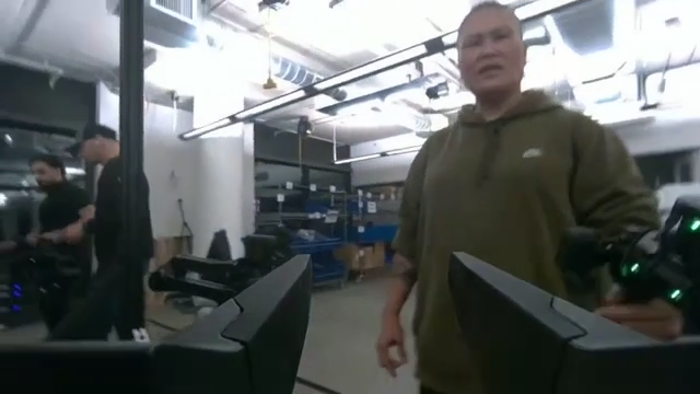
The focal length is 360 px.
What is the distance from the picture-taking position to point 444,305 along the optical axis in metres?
0.645

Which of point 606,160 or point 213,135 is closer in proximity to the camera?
point 606,160

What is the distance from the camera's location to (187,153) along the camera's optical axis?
15.050ft

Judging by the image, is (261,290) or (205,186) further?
(205,186)

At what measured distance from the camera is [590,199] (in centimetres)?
56.3

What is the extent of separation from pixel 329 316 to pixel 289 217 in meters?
1.617

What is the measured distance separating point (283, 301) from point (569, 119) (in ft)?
2.239

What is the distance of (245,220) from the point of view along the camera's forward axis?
4554mm

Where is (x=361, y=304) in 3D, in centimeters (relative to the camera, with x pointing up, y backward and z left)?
(-139.3, -473.7, -12.3)

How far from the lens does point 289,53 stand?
11.916 ft

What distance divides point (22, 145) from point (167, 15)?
2781 millimetres

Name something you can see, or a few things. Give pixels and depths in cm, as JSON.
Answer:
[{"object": "green hoodie", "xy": [514, 208], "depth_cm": 59.5}]

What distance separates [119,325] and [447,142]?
0.743 metres

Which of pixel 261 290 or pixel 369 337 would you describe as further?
pixel 369 337

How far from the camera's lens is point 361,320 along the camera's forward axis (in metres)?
4.001

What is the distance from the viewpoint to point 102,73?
13.967 feet

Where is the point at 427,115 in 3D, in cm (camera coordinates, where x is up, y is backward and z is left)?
(126.3, -526.9, -111.2)

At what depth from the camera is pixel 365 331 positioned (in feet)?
11.987
